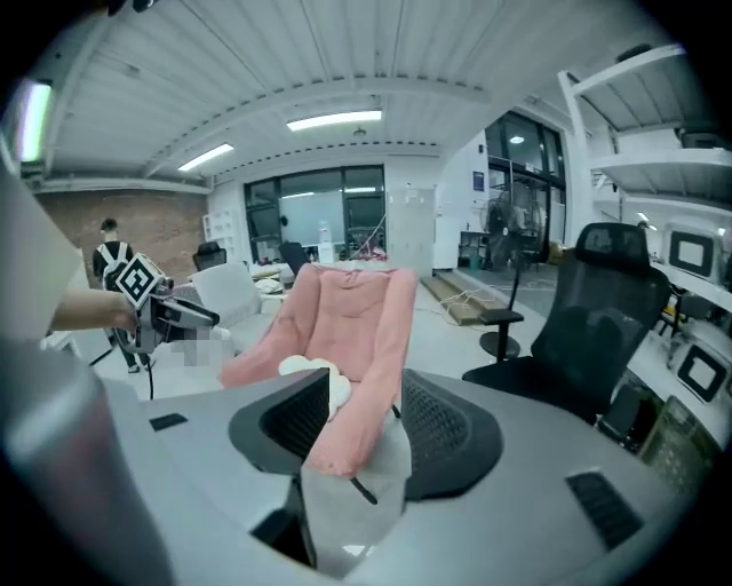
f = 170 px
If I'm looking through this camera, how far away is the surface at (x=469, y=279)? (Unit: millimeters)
2634
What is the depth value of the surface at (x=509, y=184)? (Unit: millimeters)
3208
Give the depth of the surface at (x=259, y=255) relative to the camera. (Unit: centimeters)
411.6
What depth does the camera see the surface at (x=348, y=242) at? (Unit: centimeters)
392.8
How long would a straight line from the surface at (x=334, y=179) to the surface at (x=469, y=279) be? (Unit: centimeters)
350.3
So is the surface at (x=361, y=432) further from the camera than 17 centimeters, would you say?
Yes
